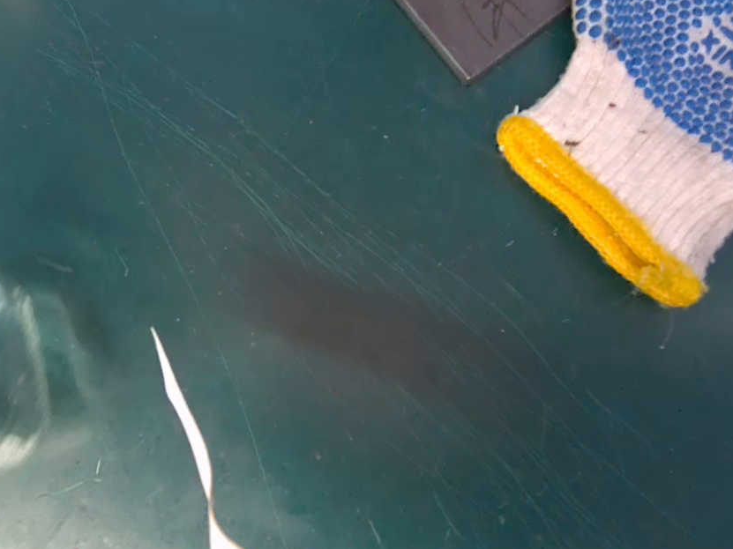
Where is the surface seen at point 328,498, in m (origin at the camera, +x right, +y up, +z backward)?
(-0.013, -0.066, -0.189)

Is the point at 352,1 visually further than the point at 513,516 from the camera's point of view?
Yes

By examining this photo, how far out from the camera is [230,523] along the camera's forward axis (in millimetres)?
183

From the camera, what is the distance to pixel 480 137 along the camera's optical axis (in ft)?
0.723

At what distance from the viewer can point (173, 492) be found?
0.182 m

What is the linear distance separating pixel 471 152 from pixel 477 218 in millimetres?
23

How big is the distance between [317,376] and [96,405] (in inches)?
2.92

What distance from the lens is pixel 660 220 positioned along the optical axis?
0.210 m

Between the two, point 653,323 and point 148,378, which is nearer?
point 148,378

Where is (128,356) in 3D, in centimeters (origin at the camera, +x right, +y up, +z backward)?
(-8.0, -2.5, -18.7)

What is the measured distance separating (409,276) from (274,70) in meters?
0.085

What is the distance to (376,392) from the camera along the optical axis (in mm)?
198

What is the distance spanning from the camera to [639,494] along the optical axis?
0.669 ft

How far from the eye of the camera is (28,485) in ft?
0.573

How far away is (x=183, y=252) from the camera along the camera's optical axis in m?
0.197

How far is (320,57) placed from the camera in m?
0.218

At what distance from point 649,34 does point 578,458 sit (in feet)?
0.444

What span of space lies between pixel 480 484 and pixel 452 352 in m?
0.039

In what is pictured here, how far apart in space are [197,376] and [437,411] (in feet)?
0.259

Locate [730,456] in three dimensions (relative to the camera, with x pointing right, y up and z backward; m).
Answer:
(0.109, -0.053, -0.210)

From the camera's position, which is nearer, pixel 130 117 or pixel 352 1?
pixel 130 117
